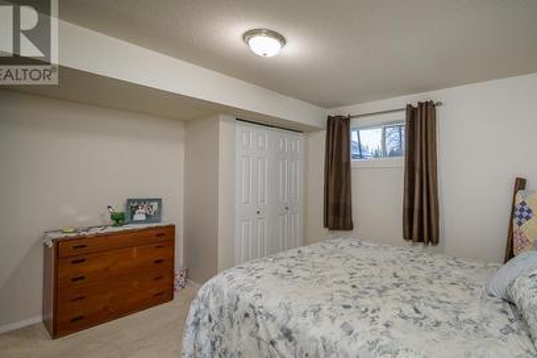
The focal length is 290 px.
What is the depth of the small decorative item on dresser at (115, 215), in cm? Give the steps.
Edge pixels: (112, 206), (112, 225)
Physical span ≈ 18.8 cm
Span in the image = 225 - 206 = 19 px
Depth = focal length · physical span / span in the image = 290 · 18.8 / 19 = 286.9 cm
